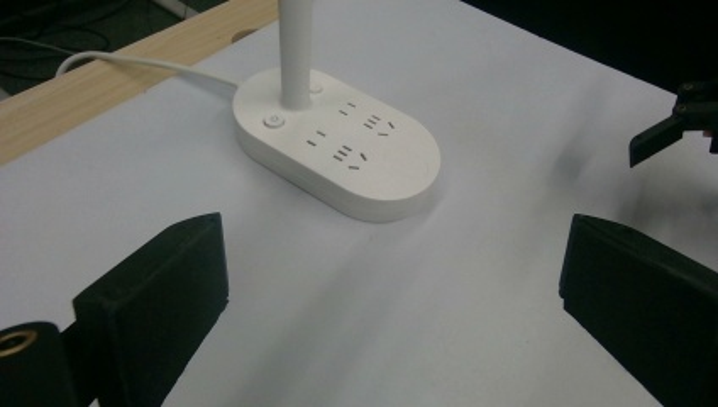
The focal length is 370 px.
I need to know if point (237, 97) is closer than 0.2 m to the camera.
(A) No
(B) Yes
(A)
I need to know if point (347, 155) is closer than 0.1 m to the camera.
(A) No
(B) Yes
(A)
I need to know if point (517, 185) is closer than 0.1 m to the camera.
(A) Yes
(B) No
(B)
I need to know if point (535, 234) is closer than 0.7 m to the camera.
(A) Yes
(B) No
(A)
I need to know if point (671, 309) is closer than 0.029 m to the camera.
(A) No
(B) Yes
(A)
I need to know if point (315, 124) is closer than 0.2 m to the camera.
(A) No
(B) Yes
(A)
